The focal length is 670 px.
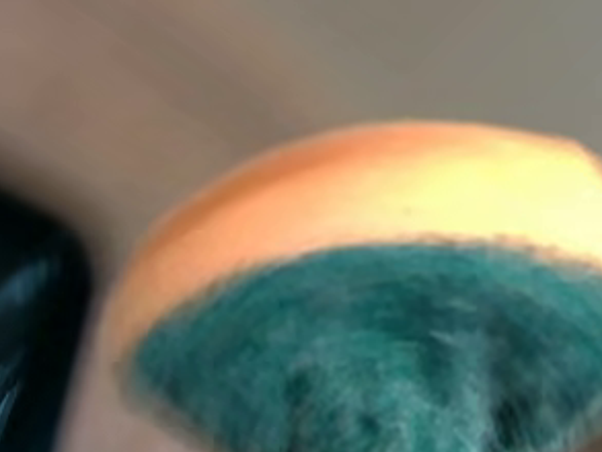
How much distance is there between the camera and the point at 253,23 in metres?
0.493

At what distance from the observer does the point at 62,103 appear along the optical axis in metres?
0.343

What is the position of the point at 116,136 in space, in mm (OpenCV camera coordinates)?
(-93, -47, 364)

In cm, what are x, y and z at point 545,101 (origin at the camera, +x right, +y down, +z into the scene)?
(20.7, -10.6, 54.0)

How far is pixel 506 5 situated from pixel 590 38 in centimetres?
7.5

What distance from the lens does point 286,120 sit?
49.2cm

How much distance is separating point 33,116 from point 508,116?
1.256ft

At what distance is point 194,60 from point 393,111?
0.204 meters

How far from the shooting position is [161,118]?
392mm

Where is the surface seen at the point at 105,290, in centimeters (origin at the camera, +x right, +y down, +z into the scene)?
(-8.9, 3.0, 33.1)

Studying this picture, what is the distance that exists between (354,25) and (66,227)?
272mm

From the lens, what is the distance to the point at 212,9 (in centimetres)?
45.8

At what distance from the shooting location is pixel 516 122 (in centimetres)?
56.6

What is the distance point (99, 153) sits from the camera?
0.352m

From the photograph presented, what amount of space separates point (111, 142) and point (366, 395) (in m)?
0.314

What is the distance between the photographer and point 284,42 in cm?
51.9

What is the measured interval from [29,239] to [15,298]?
2.7 cm

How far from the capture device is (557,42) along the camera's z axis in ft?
1.587
